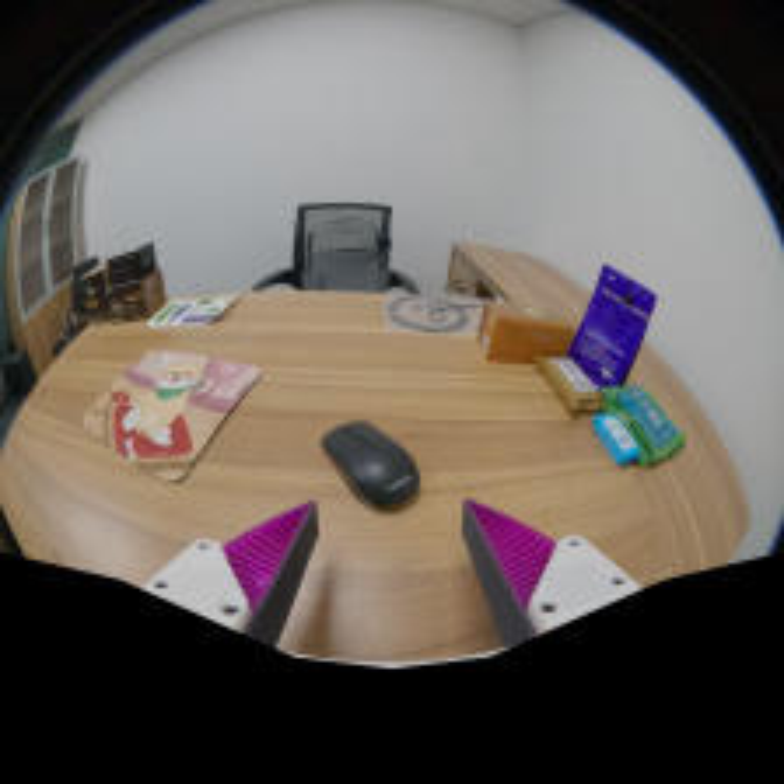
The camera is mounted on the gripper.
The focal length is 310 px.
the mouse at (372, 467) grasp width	2.1 inches
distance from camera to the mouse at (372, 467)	10.1 inches
